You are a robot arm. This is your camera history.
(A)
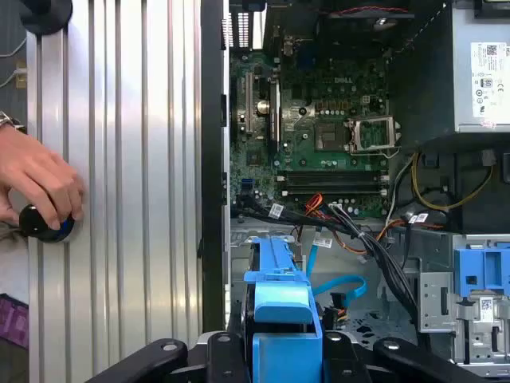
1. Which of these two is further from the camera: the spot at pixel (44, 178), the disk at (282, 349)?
The spot at pixel (44, 178).
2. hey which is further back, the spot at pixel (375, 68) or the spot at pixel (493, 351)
The spot at pixel (375, 68).
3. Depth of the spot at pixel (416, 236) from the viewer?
Approx. 38.3 centimeters.
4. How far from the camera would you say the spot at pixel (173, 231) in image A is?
Approx. 47.7 centimeters.
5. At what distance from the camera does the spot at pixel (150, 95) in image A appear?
Approx. 47.6 centimeters.
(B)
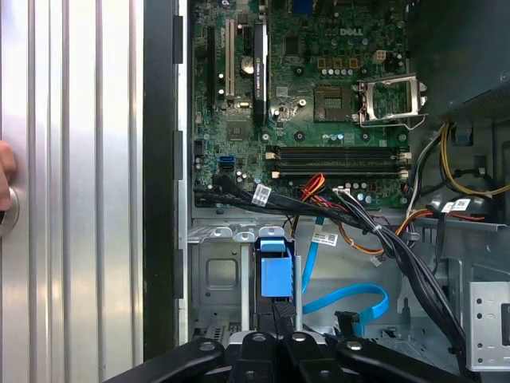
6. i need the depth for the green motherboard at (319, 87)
Approx. 35.9 centimeters.
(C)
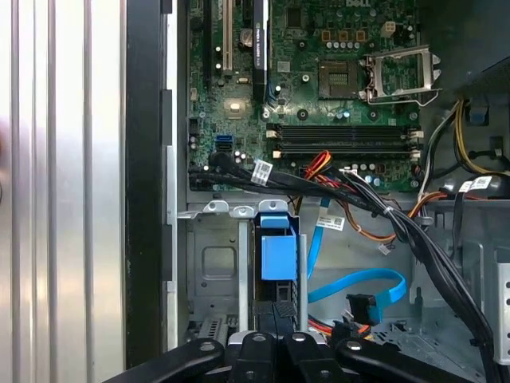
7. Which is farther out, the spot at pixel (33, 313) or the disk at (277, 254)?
The spot at pixel (33, 313).
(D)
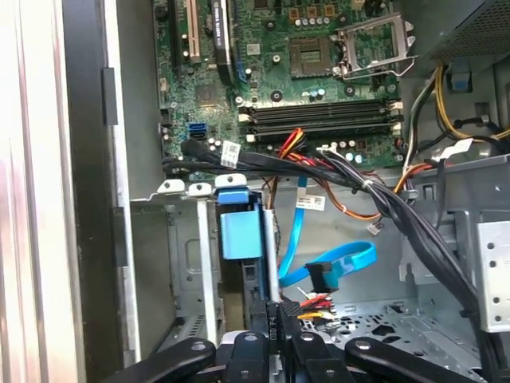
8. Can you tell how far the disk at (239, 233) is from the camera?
Approx. 17.9 centimeters.
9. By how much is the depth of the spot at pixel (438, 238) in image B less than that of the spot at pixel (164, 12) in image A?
19.6 centimeters.
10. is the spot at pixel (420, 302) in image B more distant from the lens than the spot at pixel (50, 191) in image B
No.
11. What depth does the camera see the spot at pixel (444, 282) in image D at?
Approx. 20.7 centimeters.
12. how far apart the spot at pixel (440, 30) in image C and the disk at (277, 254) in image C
Approx. 28.6 centimeters.
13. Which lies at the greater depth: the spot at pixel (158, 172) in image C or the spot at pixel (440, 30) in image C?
The spot at pixel (440, 30) in image C.
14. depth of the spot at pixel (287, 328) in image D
Approx. 12.7 centimeters.
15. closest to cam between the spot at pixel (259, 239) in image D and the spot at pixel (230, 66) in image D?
The spot at pixel (259, 239) in image D.
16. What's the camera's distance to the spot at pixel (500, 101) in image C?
Approx. 32.9 centimeters.
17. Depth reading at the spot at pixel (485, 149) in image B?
Approx. 37.1 centimeters.
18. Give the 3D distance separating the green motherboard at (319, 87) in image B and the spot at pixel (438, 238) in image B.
Approx. 20.1 centimeters.
